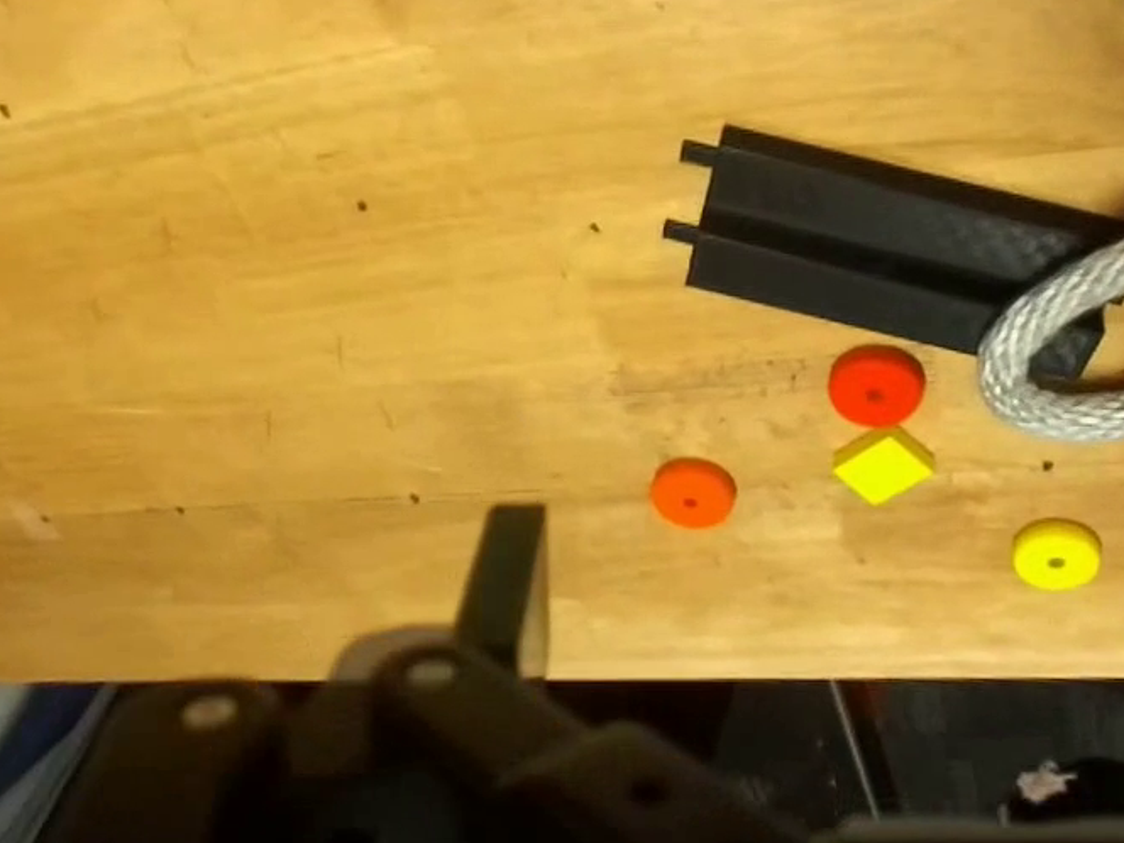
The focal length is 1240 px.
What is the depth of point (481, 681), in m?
0.113
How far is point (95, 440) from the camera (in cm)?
62.4
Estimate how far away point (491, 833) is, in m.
0.098
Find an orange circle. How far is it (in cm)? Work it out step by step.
Location: (691, 491)
Edges: (650, 486), (735, 501)
Size in the image = sqrt((735 - 650)^2 + (501 - 486)^2) = 86 px
True size ≈ 3.8 cm
Distance = focal length * true size / size in the image = 1240 * 3.8 / 86 = 54.8 cm
